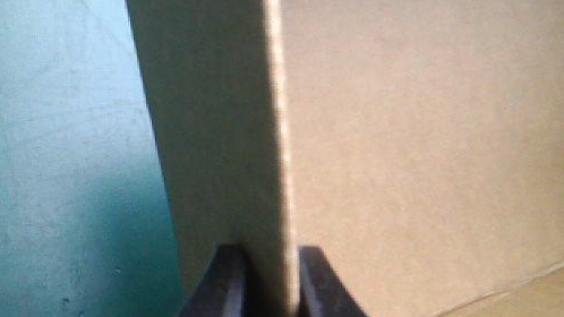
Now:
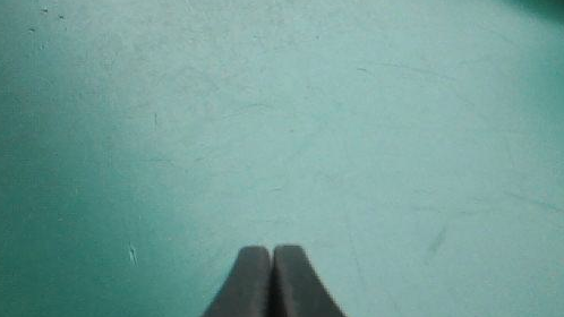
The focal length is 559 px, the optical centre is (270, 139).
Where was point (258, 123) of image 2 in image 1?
out of view
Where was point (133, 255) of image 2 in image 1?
out of view
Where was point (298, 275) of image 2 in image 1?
on the gripper
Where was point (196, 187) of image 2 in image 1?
out of view
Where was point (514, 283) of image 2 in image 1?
out of view
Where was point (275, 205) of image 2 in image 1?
out of view
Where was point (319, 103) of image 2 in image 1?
out of view
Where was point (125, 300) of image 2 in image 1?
out of view
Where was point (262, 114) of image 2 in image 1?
out of view
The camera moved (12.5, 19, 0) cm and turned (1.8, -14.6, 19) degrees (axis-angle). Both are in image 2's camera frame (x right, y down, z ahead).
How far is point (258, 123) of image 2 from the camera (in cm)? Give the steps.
In image 1: out of view, so can't triangulate
Depth ≈ 28.4 cm
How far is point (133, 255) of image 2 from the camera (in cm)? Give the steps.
In image 1: out of view, so can't triangulate
Depth ≈ 26.0 cm
